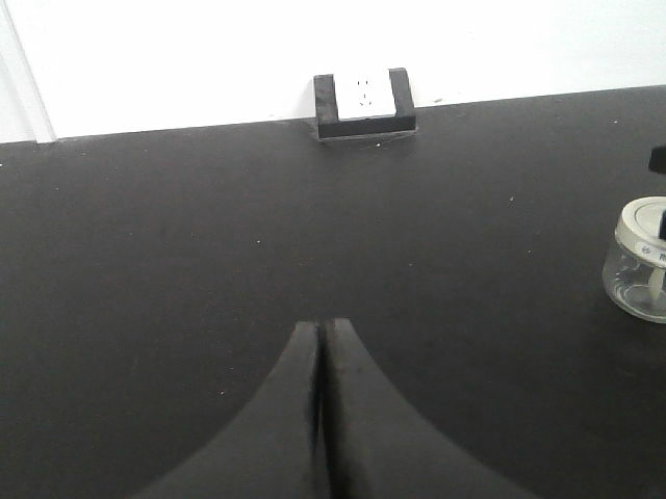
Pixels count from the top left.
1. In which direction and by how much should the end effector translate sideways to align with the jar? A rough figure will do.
10 inches right
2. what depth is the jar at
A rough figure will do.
16 inches
